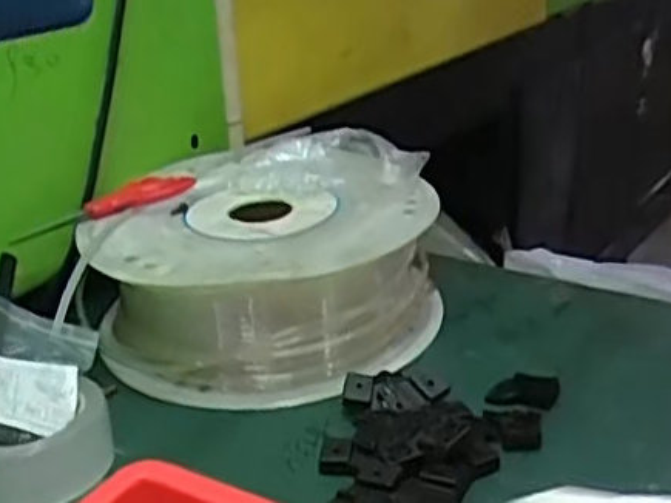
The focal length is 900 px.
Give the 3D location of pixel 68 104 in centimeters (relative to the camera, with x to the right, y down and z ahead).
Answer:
(-23.4, -12.9, 79.4)

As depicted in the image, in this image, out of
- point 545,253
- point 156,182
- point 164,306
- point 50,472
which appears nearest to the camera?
point 50,472

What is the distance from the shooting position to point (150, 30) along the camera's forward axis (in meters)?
0.898

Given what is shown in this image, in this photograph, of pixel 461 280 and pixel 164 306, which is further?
pixel 461 280

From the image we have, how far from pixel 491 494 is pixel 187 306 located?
27.4 cm

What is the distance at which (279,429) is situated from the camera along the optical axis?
2.184 ft

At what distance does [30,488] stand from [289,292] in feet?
0.793

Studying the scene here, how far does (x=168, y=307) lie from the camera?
0.714 meters

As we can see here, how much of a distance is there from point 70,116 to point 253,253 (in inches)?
9.12

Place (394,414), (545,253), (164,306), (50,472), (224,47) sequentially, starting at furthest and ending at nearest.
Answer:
(545,253)
(224,47)
(164,306)
(394,414)
(50,472)

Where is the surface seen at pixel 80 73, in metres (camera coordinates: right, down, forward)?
(-0.222, -0.155, 0.791)

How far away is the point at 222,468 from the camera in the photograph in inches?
25.13

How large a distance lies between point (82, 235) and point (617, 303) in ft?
1.512

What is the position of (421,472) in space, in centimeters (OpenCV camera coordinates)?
(5.6, 14.3, 58.2)

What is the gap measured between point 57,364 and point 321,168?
0.997 feet

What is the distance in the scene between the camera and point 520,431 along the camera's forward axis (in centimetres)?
63.7

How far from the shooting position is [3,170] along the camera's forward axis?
77.9 cm

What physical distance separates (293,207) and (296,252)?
0.113m

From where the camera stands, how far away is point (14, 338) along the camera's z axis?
0.679 metres

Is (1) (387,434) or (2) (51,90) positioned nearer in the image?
(1) (387,434)

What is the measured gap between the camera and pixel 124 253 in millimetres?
716

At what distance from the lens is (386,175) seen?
81.4 centimetres

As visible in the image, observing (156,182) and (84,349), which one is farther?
(156,182)
